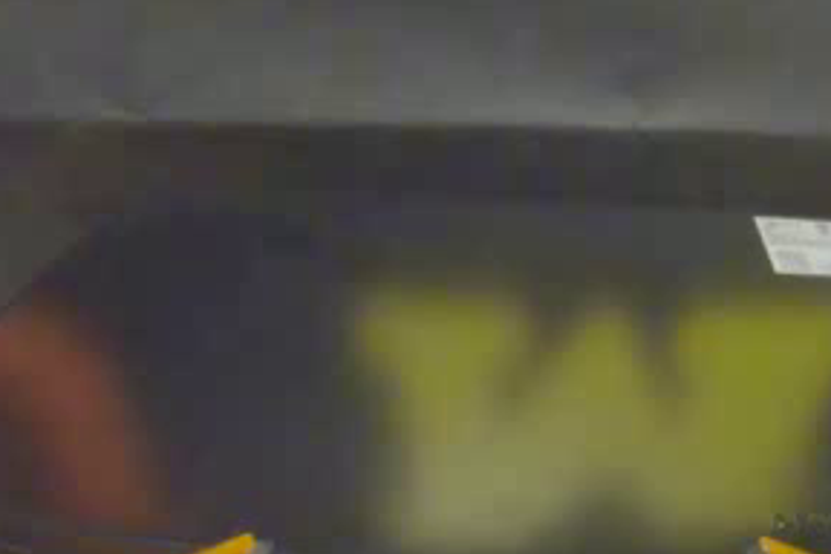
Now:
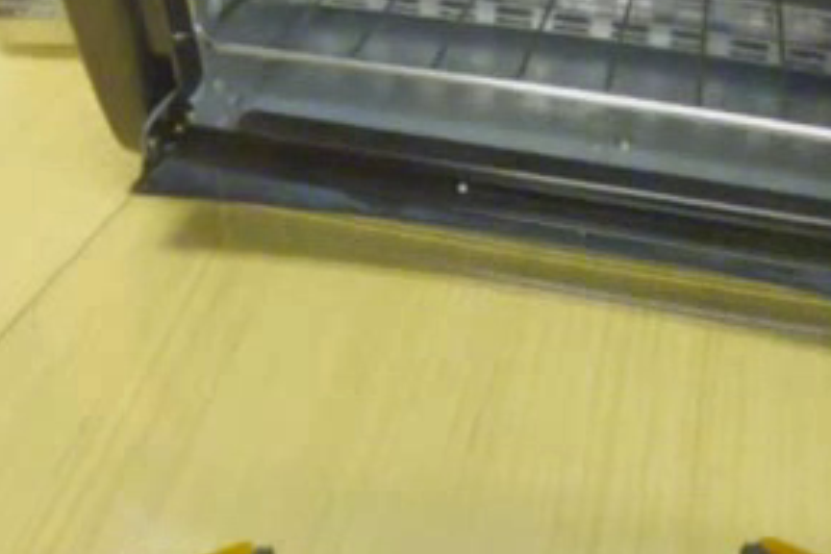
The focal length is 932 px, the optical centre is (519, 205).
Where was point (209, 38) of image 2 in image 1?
out of view
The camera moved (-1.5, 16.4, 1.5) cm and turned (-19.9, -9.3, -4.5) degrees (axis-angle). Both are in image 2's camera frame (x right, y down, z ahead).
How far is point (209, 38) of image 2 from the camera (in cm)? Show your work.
Match in image 1: out of view, so can't triangulate
Depth by eye ≈ 26.7 cm
